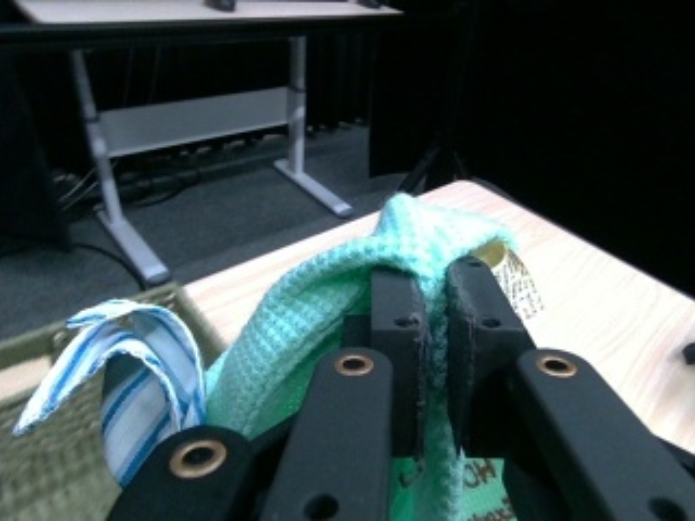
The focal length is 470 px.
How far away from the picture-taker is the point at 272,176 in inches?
84.09

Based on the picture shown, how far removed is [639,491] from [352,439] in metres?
0.031

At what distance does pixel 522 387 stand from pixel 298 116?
2.006 metres

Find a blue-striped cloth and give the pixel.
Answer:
(133, 361)

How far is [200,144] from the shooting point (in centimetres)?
222.2

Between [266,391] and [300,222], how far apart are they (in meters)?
1.775

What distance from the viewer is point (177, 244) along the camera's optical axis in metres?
1.705

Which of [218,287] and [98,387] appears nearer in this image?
[98,387]

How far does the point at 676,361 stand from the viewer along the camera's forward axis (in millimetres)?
485

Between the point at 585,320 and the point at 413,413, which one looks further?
the point at 585,320

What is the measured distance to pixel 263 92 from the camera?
1887 millimetres

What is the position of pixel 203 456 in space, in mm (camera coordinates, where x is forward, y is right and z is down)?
(59, -18, 24)

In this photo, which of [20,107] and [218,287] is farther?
[20,107]

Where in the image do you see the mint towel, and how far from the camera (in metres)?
(359,294), 0.107 metres

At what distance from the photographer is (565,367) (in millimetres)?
69

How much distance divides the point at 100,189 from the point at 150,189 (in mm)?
306

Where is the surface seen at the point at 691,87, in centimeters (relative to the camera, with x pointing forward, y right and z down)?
(108.7, 84.6, -42.6)

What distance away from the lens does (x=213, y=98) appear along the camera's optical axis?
5.798 ft

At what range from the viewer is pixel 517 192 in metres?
1.676
